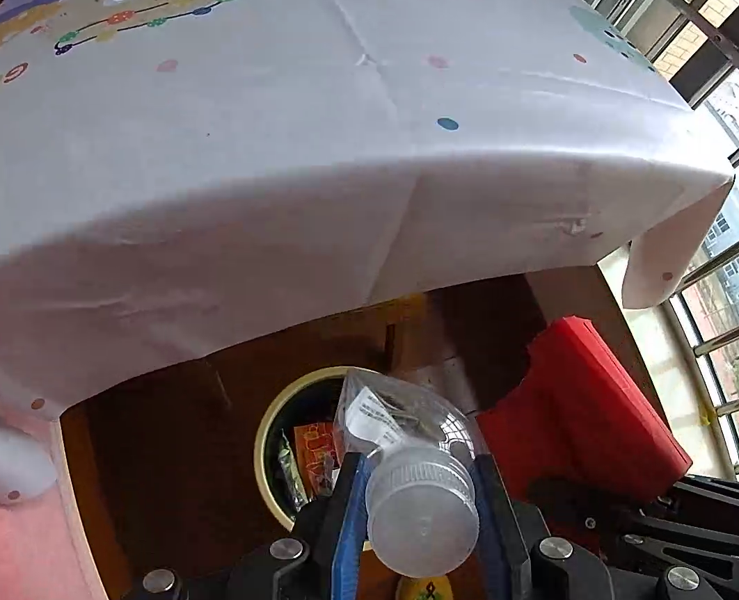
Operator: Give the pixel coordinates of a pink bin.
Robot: I can't find the pink bin in this picture.
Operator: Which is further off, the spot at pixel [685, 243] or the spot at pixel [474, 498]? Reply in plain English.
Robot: Ranking the spot at pixel [685, 243] and the spot at pixel [474, 498] by depth, the farther comes out as the spot at pixel [685, 243].
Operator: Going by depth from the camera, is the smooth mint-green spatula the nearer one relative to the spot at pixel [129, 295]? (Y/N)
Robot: I can't see the smooth mint-green spatula here.
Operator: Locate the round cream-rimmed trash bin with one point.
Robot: [261, 444]
